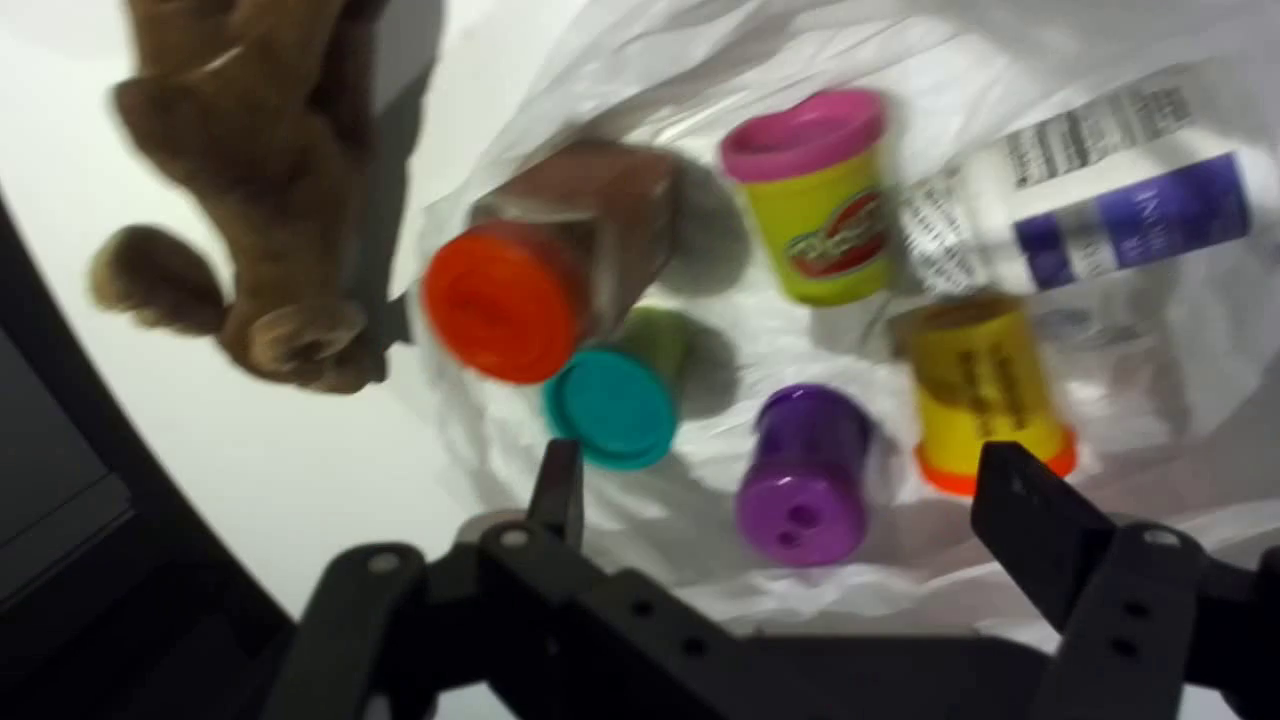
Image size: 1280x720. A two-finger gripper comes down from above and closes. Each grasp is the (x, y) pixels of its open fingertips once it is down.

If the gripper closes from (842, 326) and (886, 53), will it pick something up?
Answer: Yes

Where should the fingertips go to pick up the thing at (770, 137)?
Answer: [[790, 73], [826, 323]]

